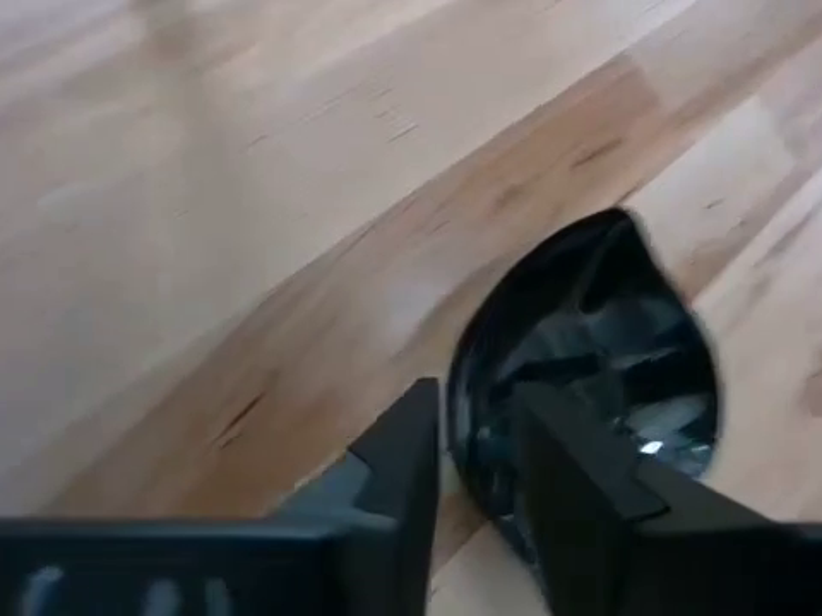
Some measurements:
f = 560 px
What distance along the pointing axis separates the jaws from the round black mini plate near (603, 344)? I need it in cm.

3.9 cm

How should I move, left or right, to get my gripper in line with the round black mini plate near (603, 344)?

Right

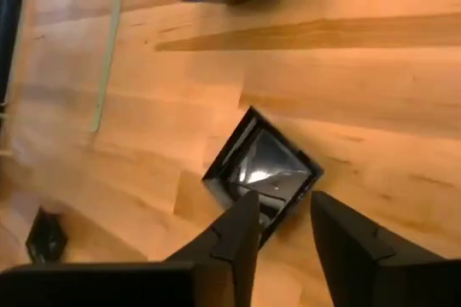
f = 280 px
What distance along the pointing axis separates the jaws from the small square plate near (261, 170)? I need it in cm.

6.7 cm

How should I move, left or right, to get my gripper in line with the small square plate?

Left

